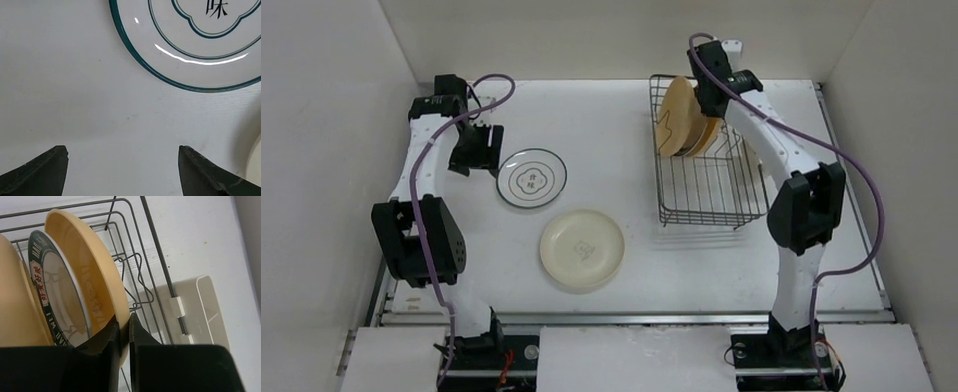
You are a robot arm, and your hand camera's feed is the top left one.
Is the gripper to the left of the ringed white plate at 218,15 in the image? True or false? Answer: true
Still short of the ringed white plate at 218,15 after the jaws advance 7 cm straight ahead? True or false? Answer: true
